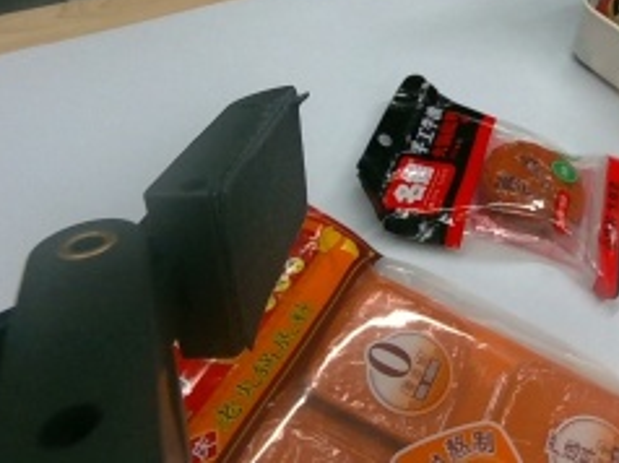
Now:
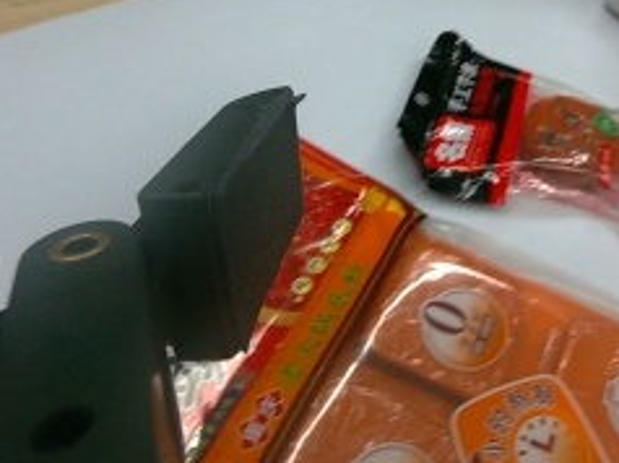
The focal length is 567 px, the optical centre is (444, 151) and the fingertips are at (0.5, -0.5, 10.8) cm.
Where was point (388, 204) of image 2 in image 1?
[343, 243]
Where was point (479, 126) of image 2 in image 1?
[439, 168]
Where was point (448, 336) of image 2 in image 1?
[392, 379]
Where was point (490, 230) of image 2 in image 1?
[443, 272]
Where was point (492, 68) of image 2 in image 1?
[456, 113]
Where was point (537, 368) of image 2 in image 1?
[479, 414]
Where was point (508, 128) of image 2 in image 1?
[467, 172]
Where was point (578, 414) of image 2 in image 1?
out of view
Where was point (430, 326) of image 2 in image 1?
[374, 368]
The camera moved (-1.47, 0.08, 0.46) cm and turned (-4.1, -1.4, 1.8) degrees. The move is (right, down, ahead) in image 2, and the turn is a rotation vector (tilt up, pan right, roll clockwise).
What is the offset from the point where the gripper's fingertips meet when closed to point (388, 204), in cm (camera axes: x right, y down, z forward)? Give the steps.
Match in image 1: (343, 243)
Lens distortion: small
Corrected for the turn = (343, 243) rotated by (4.1, 1.4, -1.8) degrees = (360, 204)
Parallax in x = 360 - 388 = -28 px
Pixels from centre = 360 - 444 = -84 px
Depth = (focal length * move right - pixels from centre * move ahead) / parallax = (567 * (-1.47) - (-84) * 0.46) / (-28) = (-833.49 - (-38.64)) / (-28) = -794.85 / (-28) = 28.4 cm
Right of the camera = (x - centre x) * depth / focal length = (388 - 444) * 28.4 / 567 = -2.8 cm
Down from the camera = (y - centre y) * depth / focal length = (204 - 151) * 28.4 / 567 = 2.7 cm
From the fingertips = (right, down, depth) - fingertips = (-2.8, 2.7, 28.4) - (0.5, -0.5, 10.8) = (-3.3, 3.2, 17.6) cm
Would closing now pinch that exact spot? no
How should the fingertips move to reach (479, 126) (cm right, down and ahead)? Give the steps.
Match in image 1: (439, 168)
Lens distortion: small
Corrected for the turn = (439, 168) rotated by (4.1, 1.4, -1.8) degrees = (453, 127)
Parallax in x = 453 - 479 = -26 px
Pixels from centre = 453 - 444 = 9 px
Depth = (focal length * move right - pixels from centre * move ahead) / parallax = (567 * (-1.47) - 9 * 0.46) / (-26) = (-833.49 - 4.14) / (-26) = -837.63 / (-26) = 32.2 cm
Right of the camera = (x - centre x) * depth / focal length = (479 - 444) * 32.2 / 567 = 2.0 cm
Down from the camera = (y - centre y) * depth / focal length = (126 - 151) * 32.2 / 567 = -1.4 cm
From the fingertips = (right, down, depth) - fingertips = (2.0, -1.4, 32.2) - (0.5, -0.5, 10.8) = (1.5, -0.9, 21.4) cm
Would closing now pinch that exact spot? no
